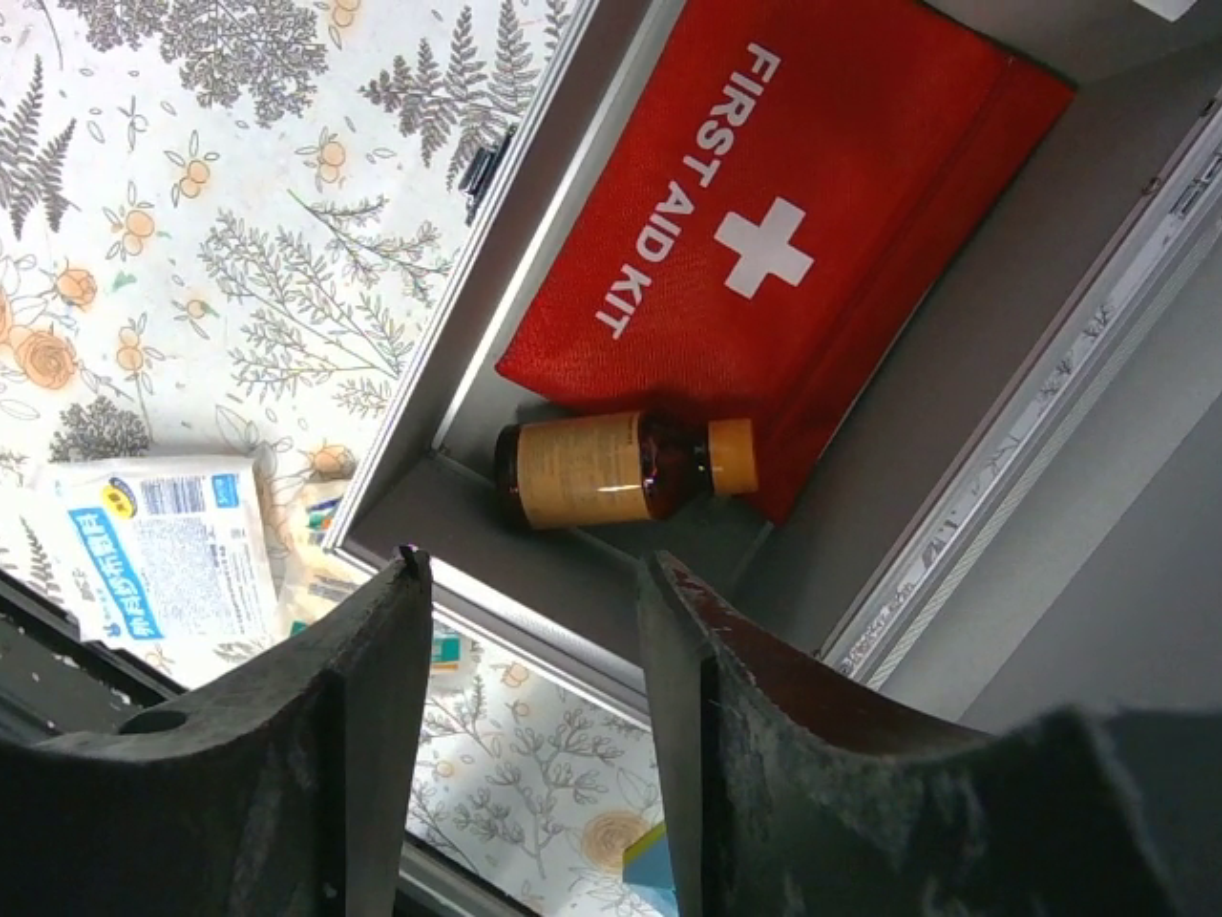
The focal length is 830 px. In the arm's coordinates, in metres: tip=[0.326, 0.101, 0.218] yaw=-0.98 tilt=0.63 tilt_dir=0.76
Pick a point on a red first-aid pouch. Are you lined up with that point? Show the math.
Red first-aid pouch: pixel (837, 125)
Where the gripper would land if lowered vertically: (596, 391)
Offset right in the picture ≈ 0.085 m
Offset up in the picture ≈ 0.098 m
Picture right, in the arm's axes = (cos(yaw), sin(yaw)) = (cos(-0.98), sin(-0.98)) = (0.557, -0.830)
Picture up, in the arm's axes = (-sin(yaw), cos(yaw)) = (0.830, 0.557)
Move = offset right · picture right + offset up · picture up = 0.085 · (0.557, -0.830) + 0.098 · (0.830, 0.557) = (0.129, -0.016) m
Goal = tip + move = (0.326, 0.101) + (0.129, -0.016) = (0.455, 0.085) m
Length of the move = √(0.129² + (-0.016)²) = 0.130 m
Lined up (within 0.02 m)? 0.130 ≥ 0.02, so no
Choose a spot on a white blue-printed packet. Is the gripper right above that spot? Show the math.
White blue-printed packet: pixel (157, 516)
Where the gripper would land if lowered vertically: (596, 391)
Offset right in the picture ≈ -0.199 m
Offset up in the picture ≈ -0.060 m
Picture right, in the arm's axes = (cos(yaw), sin(yaw)) = (cos(-0.98), sin(-0.98)) = (0.557, -0.830)
Picture up, in the arm's axes = (-sin(yaw), cos(yaw)) = (0.830, 0.557)
Move = offset right · picture right + offset up · picture up = -0.199 · (0.557, -0.830) + (-0.060) · (0.830, 0.557) = (-0.161, 0.132) m
Goal = tip + move = (0.326, 0.101) + (-0.161, 0.132) = (0.165, 0.233) m
Length of the move = √((-0.161)² + 0.132²) = 0.208 m
Lined up (within 0.02 m)? 0.208 ≥ 0.02, so no
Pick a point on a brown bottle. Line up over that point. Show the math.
Brown bottle: pixel (617, 467)
Where the gripper would land if lowered vertically: (596, 391)
Offset right in the picture ≈ 0.010 m
Offset up in the picture ≈ -0.023 m
Picture right, in the arm's axes = (cos(yaw), sin(yaw)) = (cos(-0.98), sin(-0.98)) = (0.557, -0.830)
Picture up, in the arm's axes = (-sin(yaw), cos(yaw)) = (0.830, 0.557)
Move = offset right · picture right + offset up · picture up = 0.010 · (0.557, -0.830) + (-0.023) · (0.830, 0.557) = (-0.014, -0.021) m
Goal = tip + move = (0.326, 0.101) + (-0.014, -0.021) = (0.312, 0.080) m
Length of the move = √((-0.014)² + (-0.021)²) = 0.025 m
Already lined up (within 0.02 m)? 0.025 ≥ 0.02, so no
